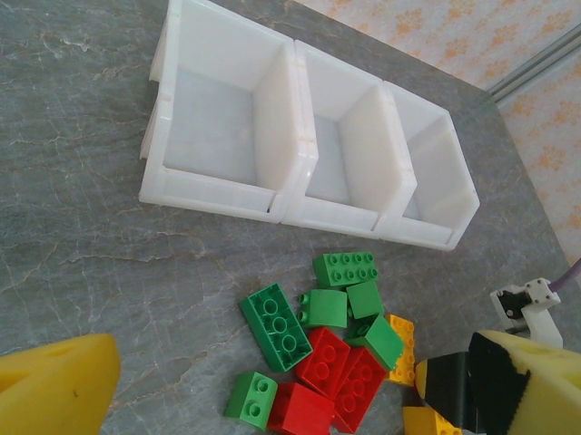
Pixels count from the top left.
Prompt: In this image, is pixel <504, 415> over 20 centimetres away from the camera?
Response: no

